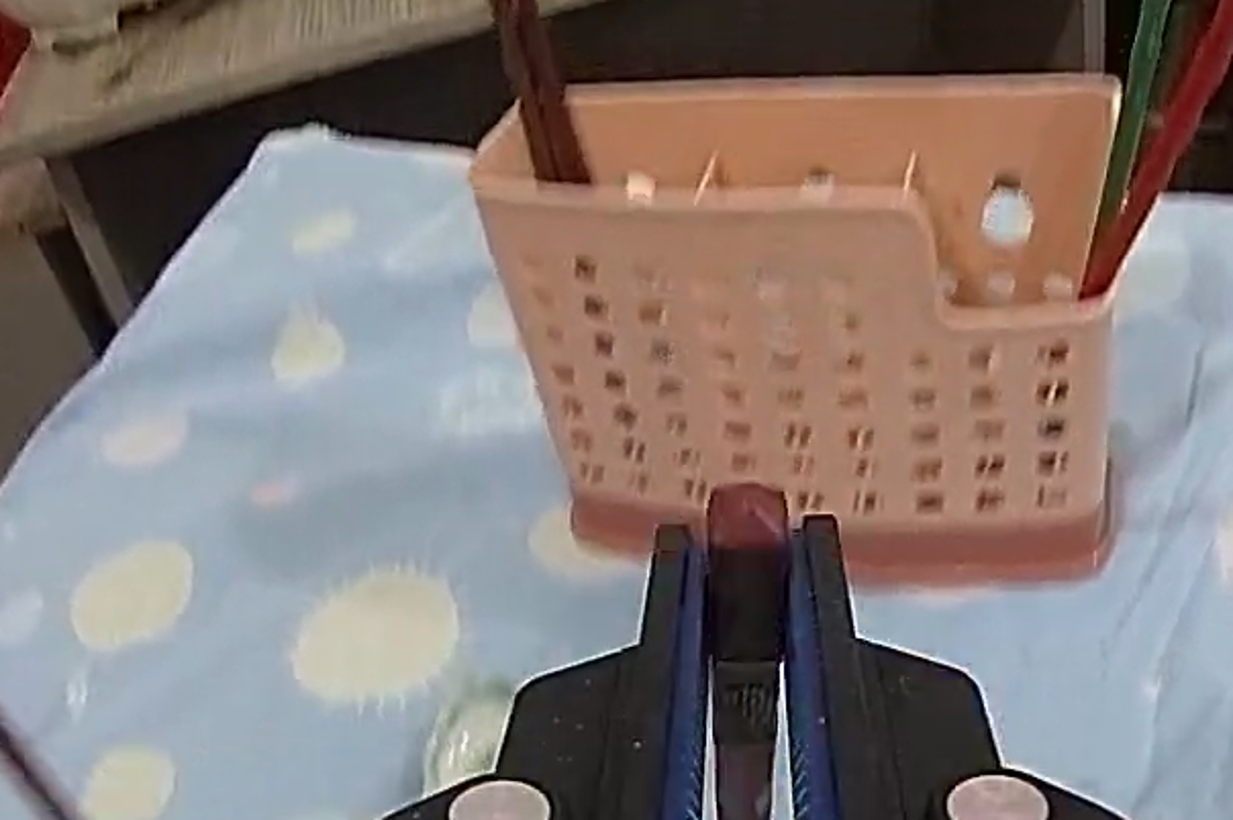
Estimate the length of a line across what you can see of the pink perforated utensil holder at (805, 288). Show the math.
Real size ≈ 17.9 cm
Opposite edges: (522, 338), (1110, 327)
Size in pixels = √((1110 - 522)² + (338 - 327)²) = 588 px
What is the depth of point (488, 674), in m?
0.397
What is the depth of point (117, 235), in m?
0.787
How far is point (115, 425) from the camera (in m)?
0.515
